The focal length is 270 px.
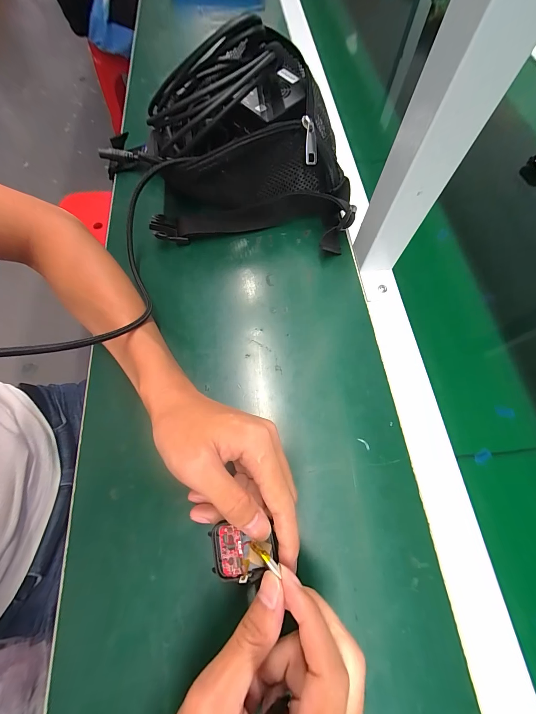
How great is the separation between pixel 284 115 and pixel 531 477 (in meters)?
1.10

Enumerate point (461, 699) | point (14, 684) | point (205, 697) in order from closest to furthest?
1. point (205, 697)
2. point (461, 699)
3. point (14, 684)

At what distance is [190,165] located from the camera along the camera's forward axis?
0.28 meters

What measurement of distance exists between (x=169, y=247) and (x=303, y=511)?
0.32 m

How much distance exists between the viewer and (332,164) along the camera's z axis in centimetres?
29.3

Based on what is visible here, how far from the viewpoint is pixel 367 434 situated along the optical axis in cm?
25.6

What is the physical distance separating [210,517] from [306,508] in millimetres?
82

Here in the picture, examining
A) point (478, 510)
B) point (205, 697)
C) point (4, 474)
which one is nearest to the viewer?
point (205, 697)

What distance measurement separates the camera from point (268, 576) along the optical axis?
0.553 feet

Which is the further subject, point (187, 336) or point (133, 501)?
point (187, 336)

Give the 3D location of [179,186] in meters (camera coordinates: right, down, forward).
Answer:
(-0.111, -0.213, 0.341)

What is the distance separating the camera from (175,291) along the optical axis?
31.9 centimetres

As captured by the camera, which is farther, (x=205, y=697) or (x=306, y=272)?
(x=306, y=272)

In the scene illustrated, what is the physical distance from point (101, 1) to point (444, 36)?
53.96 inches

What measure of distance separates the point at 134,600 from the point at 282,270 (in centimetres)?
33.5

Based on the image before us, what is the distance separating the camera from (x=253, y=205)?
0.33 m

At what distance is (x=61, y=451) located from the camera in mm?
393

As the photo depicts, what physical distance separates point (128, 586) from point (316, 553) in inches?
5.90

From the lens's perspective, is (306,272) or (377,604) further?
(306,272)

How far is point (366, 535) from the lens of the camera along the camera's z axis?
225 mm

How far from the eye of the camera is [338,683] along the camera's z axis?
131 millimetres

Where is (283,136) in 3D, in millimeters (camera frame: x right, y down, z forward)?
(17, -230, 286)

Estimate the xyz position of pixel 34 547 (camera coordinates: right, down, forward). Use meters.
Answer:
(-0.293, 0.239, 0.344)
